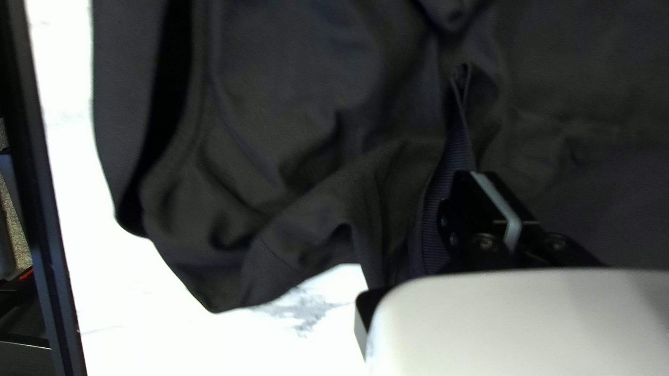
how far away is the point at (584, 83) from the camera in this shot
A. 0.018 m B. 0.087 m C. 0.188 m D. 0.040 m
C.
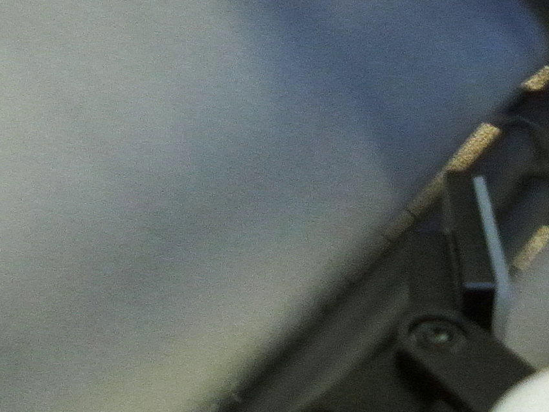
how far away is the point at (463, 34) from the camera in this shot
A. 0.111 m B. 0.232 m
B.
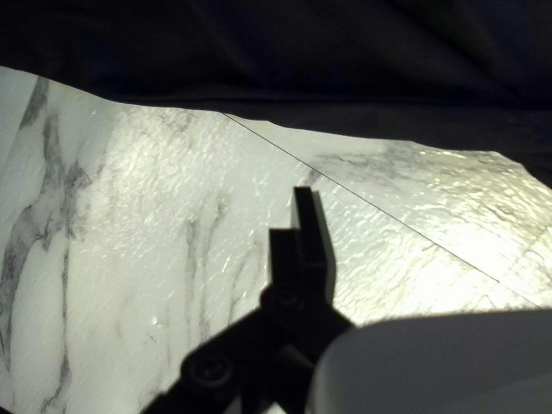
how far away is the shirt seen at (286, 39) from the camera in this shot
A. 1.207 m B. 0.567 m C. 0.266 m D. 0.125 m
C.
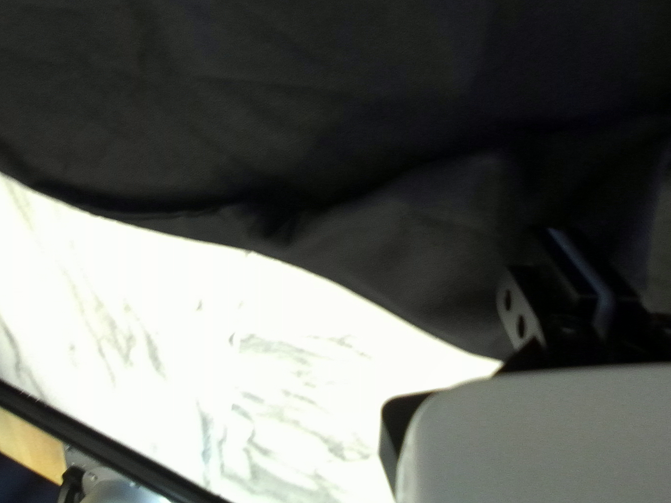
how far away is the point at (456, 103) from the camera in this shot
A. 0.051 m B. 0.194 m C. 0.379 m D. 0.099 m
B.
